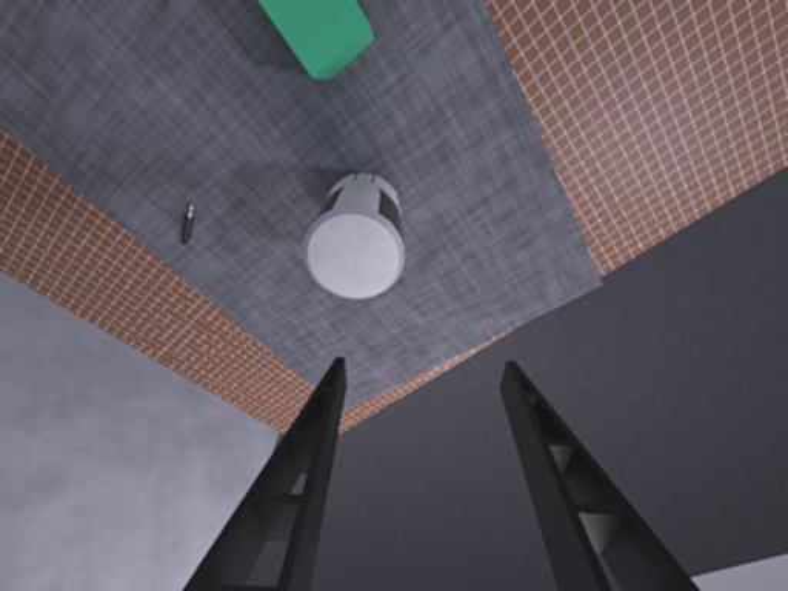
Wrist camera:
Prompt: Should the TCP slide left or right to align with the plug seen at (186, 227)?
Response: left

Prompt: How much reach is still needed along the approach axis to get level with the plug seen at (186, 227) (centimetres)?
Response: 21.4

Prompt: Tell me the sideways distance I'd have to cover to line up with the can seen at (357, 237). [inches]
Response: left: 1.6

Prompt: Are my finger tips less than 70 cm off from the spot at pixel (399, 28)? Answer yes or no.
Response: yes

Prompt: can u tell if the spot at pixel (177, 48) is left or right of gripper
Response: left

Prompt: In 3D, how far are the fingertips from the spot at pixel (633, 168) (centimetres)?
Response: 31.9

